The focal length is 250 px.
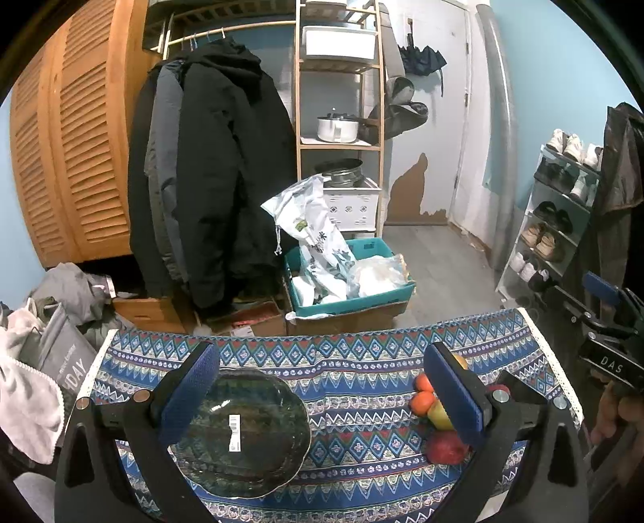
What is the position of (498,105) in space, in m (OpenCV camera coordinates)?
(1.191, -1.116, 1.039)

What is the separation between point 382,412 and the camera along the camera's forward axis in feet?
1.23

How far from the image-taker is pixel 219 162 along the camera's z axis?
0.52m

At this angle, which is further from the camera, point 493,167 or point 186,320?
point 493,167

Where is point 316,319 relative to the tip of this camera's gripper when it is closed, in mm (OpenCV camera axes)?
(-10, 93, 519)

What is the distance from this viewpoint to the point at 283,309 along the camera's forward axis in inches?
34.61

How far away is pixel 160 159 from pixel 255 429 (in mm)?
629

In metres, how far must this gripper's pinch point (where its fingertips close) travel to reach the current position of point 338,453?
0.30

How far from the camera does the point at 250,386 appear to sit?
0.41m

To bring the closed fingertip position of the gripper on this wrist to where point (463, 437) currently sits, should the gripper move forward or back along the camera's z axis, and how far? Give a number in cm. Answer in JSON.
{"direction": "back", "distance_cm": 6.8}

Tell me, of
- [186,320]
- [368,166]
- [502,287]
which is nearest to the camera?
[186,320]

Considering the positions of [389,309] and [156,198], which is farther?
[389,309]

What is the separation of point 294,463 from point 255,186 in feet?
2.02

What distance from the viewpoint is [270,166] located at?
0.64 m

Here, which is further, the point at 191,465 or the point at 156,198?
the point at 156,198

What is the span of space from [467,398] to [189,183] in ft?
2.03

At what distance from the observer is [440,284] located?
4.140ft

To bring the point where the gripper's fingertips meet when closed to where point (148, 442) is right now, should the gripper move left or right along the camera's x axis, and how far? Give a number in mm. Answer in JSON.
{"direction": "left", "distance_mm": 49}

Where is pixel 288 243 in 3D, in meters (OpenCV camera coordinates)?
(-0.095, -0.084, 0.735)

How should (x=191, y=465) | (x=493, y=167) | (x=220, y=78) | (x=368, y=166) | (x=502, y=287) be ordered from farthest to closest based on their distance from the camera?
(x=493, y=167)
(x=502, y=287)
(x=368, y=166)
(x=220, y=78)
(x=191, y=465)

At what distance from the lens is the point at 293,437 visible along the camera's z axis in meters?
0.34

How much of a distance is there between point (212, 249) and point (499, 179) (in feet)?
5.82

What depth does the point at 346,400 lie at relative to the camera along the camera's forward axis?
384 millimetres

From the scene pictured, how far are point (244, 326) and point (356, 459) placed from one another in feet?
2.02

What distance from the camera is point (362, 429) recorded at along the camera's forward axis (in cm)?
34.2

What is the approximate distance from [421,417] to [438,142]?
5.810ft

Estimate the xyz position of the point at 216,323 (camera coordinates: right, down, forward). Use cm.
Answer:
(-39.5, 19.7, 87.1)
